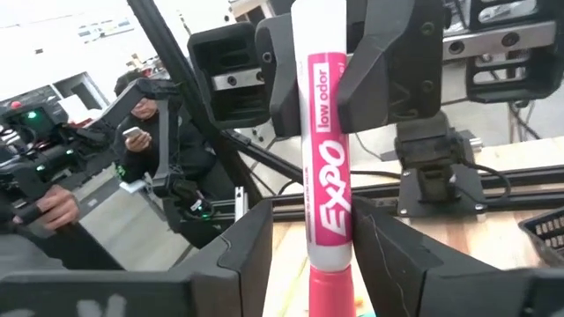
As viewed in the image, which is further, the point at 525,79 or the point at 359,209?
the point at 525,79

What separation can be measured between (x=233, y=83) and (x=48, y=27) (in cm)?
478.0

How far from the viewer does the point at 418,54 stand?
116 millimetres

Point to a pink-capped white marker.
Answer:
(326,177)

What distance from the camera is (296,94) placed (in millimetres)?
95

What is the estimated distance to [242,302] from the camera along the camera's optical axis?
0.062 meters

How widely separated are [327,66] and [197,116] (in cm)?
47.3

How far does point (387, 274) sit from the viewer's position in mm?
75

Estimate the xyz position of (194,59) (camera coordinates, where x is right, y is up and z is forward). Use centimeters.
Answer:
(-5.2, 5.9, 16.6)

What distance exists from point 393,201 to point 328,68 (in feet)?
1.524

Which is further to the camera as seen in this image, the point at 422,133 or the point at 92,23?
the point at 92,23

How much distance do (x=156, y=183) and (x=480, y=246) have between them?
0.678 m

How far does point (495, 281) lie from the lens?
0.041 meters

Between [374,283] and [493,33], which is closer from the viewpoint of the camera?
[374,283]

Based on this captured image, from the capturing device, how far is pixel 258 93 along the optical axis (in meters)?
0.181

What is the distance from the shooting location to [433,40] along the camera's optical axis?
0.371ft

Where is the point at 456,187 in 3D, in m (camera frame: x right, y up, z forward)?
(0.277, -0.044, 0.454)

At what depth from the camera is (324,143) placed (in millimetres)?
94
